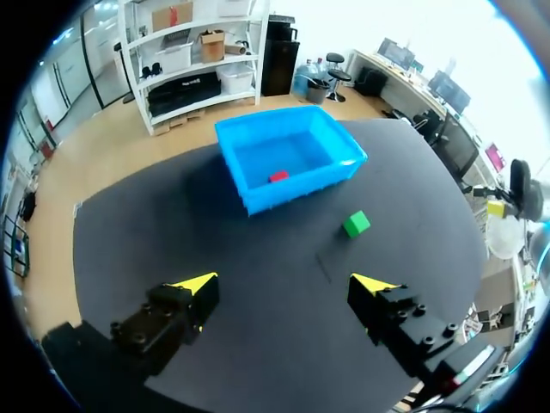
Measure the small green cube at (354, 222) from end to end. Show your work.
Actual size ≈ 3.3 cm
Edge pixels: (350, 215), (361, 233)
Size in the image = √((361 − 350)² + (233 − 215)²) = 21 px
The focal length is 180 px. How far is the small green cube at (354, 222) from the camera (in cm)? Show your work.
Distance = focal length × actual size / size in the image = 180 × 3.3 / 21 = 28.3 cm
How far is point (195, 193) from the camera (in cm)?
28.9
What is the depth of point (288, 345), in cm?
20.0
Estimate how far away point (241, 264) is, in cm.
24.7
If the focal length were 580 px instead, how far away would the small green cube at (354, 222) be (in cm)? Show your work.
Distance = focal length × actual size / size in the image = 580 × 3.3 / 21 = 91.1 cm
